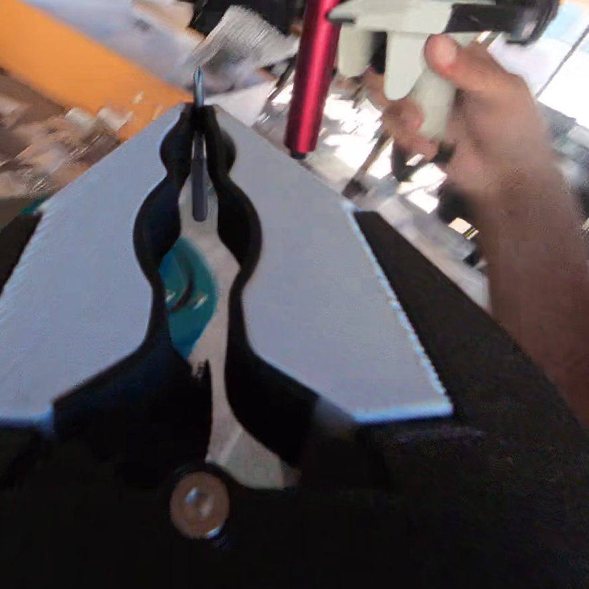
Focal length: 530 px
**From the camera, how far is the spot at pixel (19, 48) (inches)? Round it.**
21 inches

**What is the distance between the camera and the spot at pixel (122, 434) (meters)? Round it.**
0.08 meters

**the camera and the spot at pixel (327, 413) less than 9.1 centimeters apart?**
Yes

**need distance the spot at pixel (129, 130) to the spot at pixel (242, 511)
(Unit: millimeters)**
561 millimeters

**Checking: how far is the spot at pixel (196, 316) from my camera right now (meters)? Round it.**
0.29 meters

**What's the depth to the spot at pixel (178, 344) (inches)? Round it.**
11 inches

